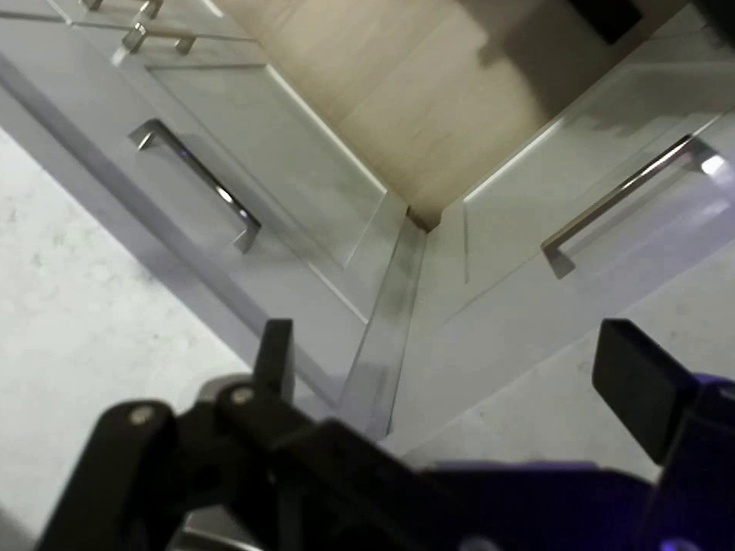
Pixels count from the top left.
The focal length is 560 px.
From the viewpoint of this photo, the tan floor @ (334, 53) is 120.3 centimeters away.
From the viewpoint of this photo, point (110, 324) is 38.9 centimeters away.
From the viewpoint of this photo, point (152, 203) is 45.9 centimeters away.
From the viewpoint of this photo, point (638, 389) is 14.1 centimeters away.
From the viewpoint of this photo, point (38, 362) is 41.2 centimeters away.
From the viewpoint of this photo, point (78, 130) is 44.6 centimeters away.
